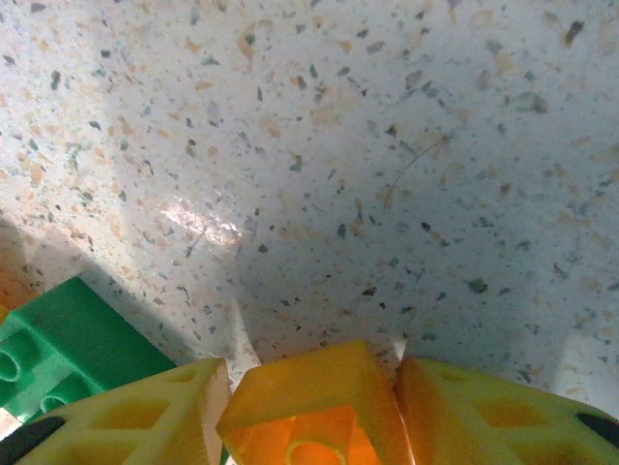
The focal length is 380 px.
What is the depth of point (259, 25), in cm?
7.2
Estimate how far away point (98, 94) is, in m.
0.08
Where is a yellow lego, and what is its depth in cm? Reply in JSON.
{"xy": [321, 407], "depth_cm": 7.3}
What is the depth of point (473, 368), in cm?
8.6
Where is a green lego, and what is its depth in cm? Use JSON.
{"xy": [70, 349], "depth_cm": 8.8}
